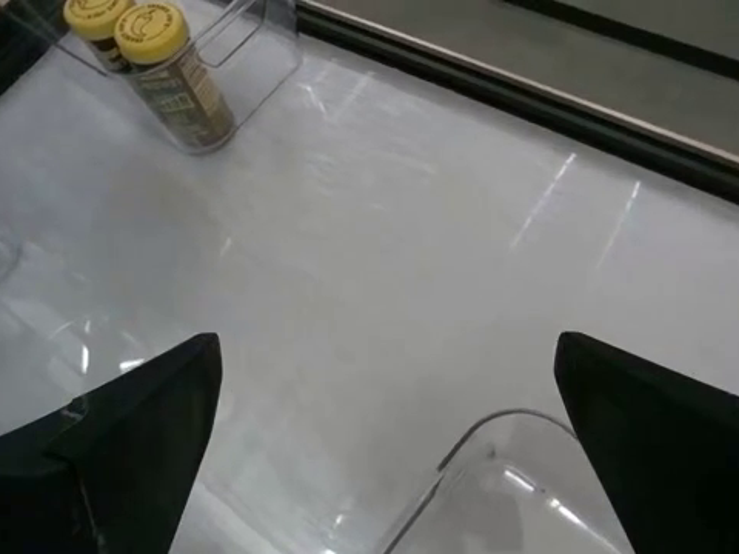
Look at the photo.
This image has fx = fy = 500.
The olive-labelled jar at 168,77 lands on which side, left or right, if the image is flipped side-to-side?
right
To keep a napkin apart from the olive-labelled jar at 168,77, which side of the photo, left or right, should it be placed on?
right
